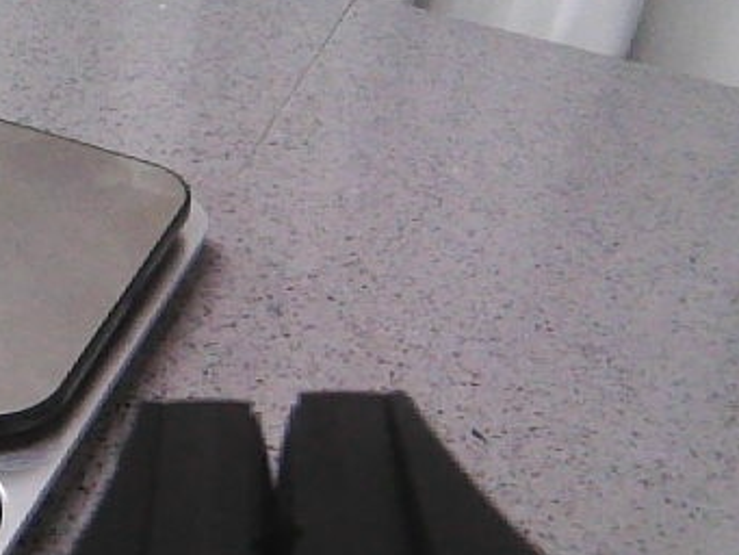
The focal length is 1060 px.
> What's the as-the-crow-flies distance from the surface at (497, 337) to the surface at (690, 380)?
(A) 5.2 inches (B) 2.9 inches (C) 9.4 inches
(B)
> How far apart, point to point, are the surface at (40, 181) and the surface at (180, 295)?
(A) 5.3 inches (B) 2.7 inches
(B)
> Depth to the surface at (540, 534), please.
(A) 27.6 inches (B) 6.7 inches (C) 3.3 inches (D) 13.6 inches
(D)
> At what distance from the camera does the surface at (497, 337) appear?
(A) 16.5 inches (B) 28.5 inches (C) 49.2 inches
(A)
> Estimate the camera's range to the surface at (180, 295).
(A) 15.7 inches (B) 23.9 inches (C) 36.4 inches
(A)
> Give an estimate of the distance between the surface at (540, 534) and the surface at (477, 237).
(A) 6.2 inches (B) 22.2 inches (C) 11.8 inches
(A)
